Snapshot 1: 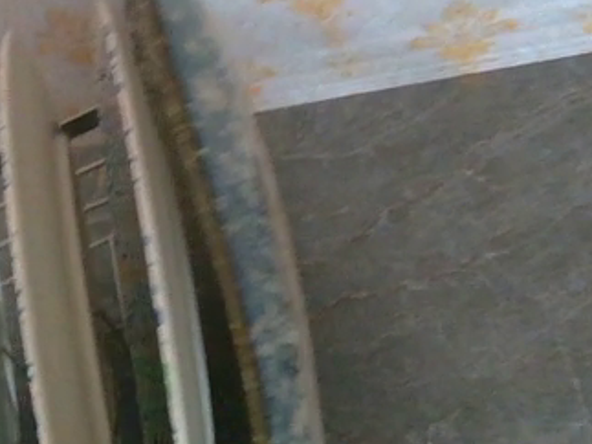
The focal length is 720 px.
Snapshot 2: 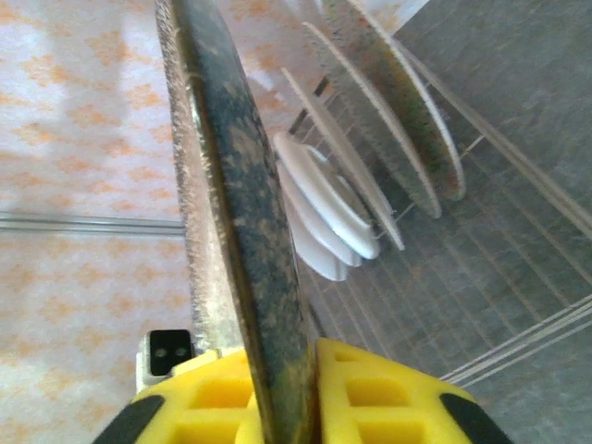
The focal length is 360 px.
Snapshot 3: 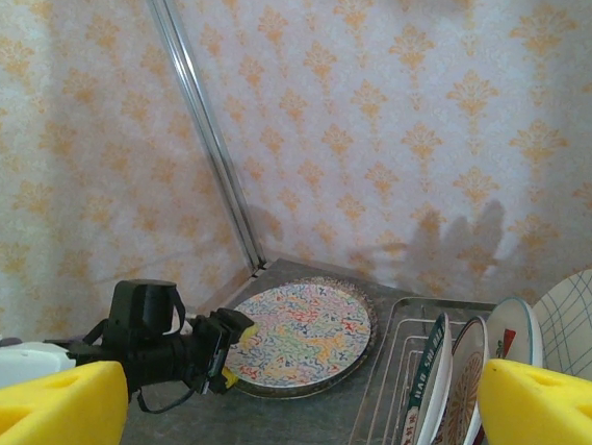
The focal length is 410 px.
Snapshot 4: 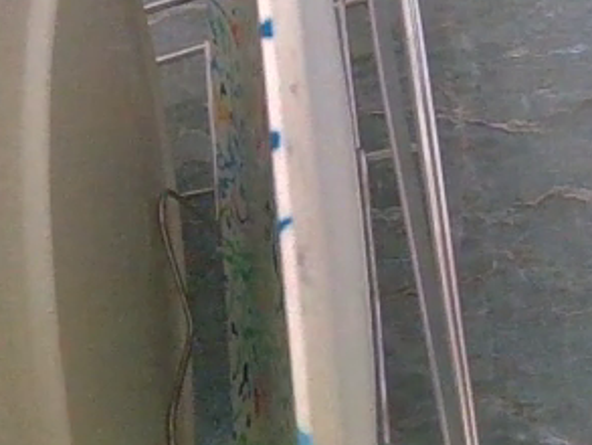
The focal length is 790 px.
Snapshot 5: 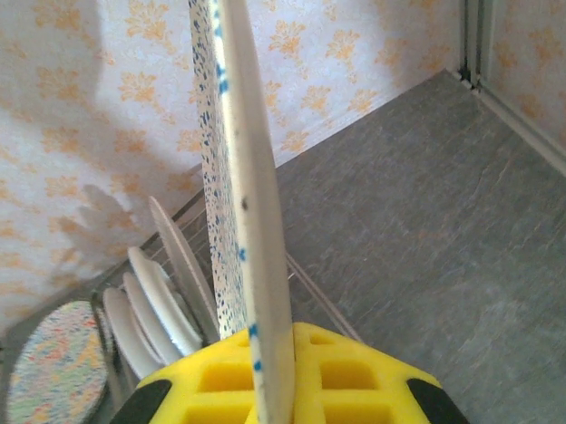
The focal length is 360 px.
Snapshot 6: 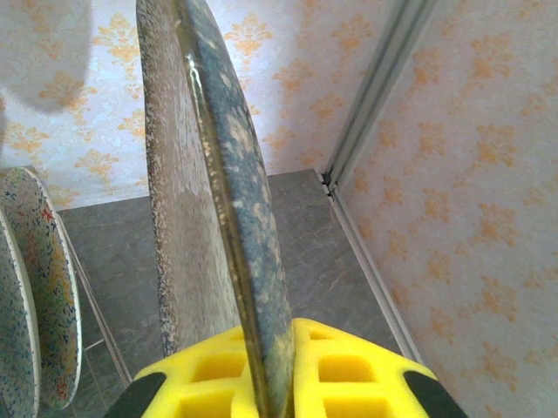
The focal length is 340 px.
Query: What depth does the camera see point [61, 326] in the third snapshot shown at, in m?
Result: about 0.657 m
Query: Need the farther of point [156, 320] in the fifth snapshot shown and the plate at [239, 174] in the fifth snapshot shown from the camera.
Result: point [156, 320] in the fifth snapshot shown
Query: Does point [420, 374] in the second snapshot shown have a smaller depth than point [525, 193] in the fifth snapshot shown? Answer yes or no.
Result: yes
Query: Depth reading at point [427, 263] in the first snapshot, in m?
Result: about 0.400 m
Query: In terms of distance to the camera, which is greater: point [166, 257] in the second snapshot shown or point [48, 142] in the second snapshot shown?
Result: point [166, 257] in the second snapshot shown
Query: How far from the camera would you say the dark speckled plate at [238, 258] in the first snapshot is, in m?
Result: about 0.141 m
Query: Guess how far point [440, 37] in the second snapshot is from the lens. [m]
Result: about 0.488 m
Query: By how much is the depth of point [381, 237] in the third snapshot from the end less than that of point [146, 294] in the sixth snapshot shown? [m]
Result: 0.198 m
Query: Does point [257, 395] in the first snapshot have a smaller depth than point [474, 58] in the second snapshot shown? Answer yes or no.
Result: yes
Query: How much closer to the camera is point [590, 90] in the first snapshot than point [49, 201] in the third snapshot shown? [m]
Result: 0.208 m
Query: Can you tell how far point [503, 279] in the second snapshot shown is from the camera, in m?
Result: about 0.410 m
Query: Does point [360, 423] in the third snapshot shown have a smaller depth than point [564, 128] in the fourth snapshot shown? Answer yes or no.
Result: no
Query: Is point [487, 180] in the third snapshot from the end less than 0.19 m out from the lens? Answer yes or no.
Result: no
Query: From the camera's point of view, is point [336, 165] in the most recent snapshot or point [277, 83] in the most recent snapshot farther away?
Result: point [336, 165] in the most recent snapshot
